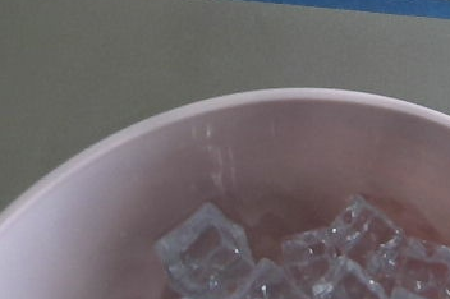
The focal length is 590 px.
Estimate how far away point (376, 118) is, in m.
0.16
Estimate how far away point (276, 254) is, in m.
0.21
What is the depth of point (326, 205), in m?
0.20
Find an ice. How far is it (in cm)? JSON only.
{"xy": [206, 257], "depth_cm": 19.7}
